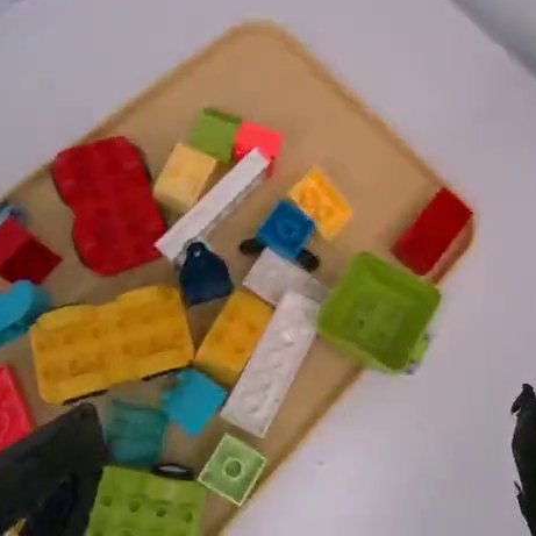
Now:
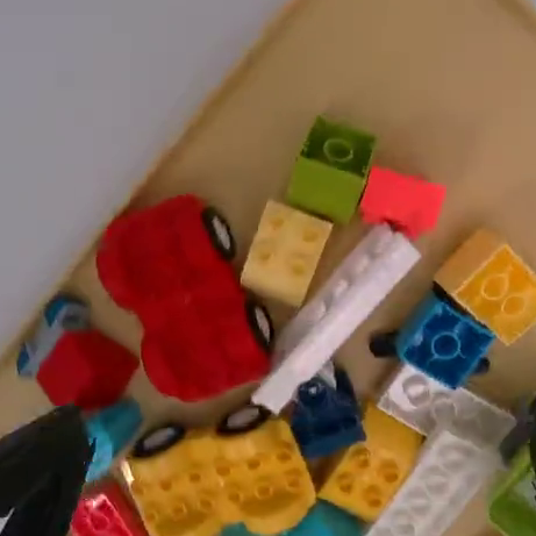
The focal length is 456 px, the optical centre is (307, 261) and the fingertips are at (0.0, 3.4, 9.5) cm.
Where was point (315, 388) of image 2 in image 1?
[199, 253]
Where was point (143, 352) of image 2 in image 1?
[73, 233]
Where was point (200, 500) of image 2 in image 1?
[96, 353]
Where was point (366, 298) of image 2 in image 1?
[236, 185]
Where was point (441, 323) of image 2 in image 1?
[284, 214]
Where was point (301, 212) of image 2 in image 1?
[198, 150]
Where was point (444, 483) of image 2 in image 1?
[291, 337]
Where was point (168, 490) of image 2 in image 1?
[69, 345]
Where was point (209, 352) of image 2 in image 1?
[124, 234]
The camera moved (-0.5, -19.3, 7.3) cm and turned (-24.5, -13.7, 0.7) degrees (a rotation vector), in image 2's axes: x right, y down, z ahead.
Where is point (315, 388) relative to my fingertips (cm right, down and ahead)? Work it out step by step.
Same point in image 1: (199, 253)
Lens distortion: small
Without the rotation = (199, 253) rotated by (24.5, 13.7, -0.7) degrees = (305, 47)
Disparity in y = 47 - 388 = -341 px
Pixels from centre = 47 - 261 = -214 px
Depth = (focal length * move down - pixels from centre * move ahead) / disparity = (456 * (-19.3) - (-214) * 7.3) / (-341) = (-8800.8 - (-1562.2)) / (-341) = -7238.6 / (-341) = 21.2 cm
Right of the camera = (x - centre x) * depth / focal length = (315 - 307) * 21.2 / 456 = 0.4 cm
Down from the camera = (y - centre y) * depth / focal length = (388 - 261) * 21.2 / 456 = 5.9 cm
From the fingertips = (right, down, depth) - fingertips = (0.4, 5.9, 21.2) - (0.0, 3.4, 9.5) = (0.4, 2.5, 11.7) cm
Between the fingers? no
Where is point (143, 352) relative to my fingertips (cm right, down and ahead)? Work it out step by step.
Same point in image 1: (73, 233)
Lens distortion: small
Without the rotation = (73, 233) rotated by (24.5, 13.7, -0.7) degrees = (178, 33)
Disparity in y = 33 - 352 = -319 px
Pixels from centre = 33 - 261 = -228 px
Depth = (focal length * move down - pixels from centre * move ahead) / disparity = (456 * (-19.3) - (-228) * 7.3) / (-319) = (-8800.8 - (-1664.4)) / (-319) = -7136.4 / (-319) = 22.4 cm
Right of the camera = (x - centre x) * depth / focal length = (143 - 307) * 22.4 / 456 = -8.1 cm
Down from the camera = (y - centre y) * depth / focal length = (352 - 261) * 22.4 / 456 = 4.5 cm
From the fingertips = (right, down, depth) - fingertips = (-8.1, 4.5, 22.4) - (0.0, 3.4, 9.5) = (-8.1, 1.1, 12.9) cm
Between the fingers? no
